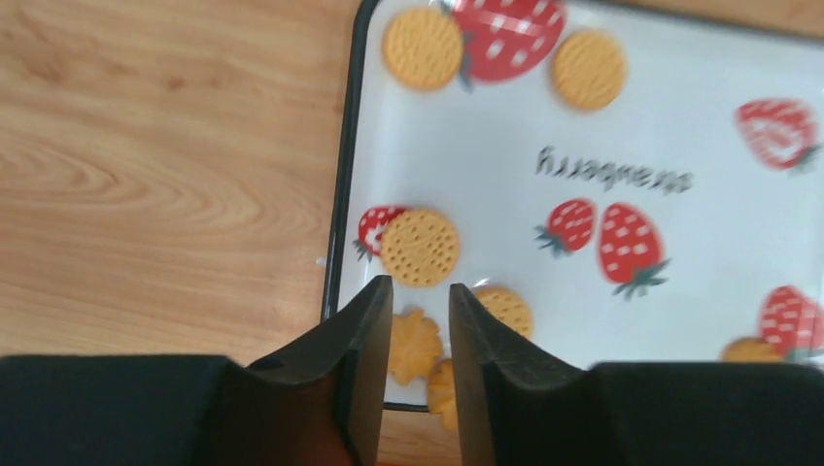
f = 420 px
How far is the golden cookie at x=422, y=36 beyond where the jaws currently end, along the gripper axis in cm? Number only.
17.5
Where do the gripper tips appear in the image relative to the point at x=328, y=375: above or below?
above
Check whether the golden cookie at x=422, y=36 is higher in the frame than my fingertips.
yes
